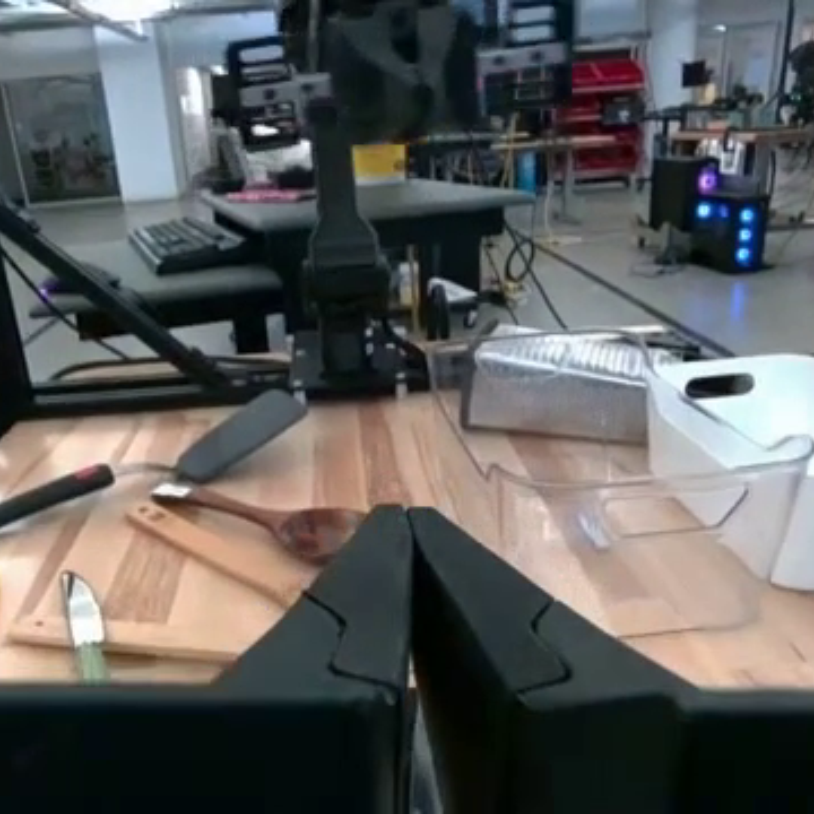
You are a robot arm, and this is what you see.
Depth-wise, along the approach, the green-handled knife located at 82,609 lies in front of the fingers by 29 cm.
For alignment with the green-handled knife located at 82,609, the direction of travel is left.
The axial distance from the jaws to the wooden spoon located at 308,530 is 35 cm.
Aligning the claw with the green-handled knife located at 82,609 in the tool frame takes 17 cm left and 22 cm down.
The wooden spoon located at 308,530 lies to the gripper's left.
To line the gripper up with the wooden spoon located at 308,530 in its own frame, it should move 3 cm left and 20 cm down.
